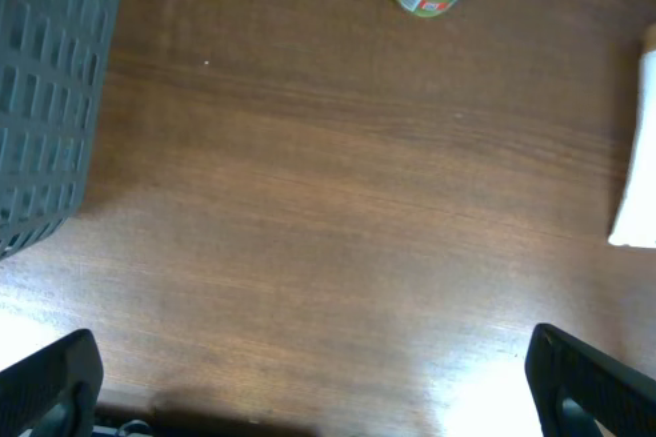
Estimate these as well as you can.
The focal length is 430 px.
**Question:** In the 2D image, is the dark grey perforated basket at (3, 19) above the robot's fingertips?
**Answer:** Yes.

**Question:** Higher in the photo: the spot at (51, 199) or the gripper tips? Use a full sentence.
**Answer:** The spot at (51, 199) is higher in the photo.

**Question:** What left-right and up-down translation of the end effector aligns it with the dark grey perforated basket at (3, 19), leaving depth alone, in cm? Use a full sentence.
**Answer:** The alignment correction needed for the dark grey perforated basket at (3, 19) in the gripper's own frame is 17 centimeters left and 6 centimeters up.

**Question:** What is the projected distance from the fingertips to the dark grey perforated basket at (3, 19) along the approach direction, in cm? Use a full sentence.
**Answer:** Along the tool axis, the dark grey perforated basket at (3, 19) sits beyond the tool tip by 18 centimeters.

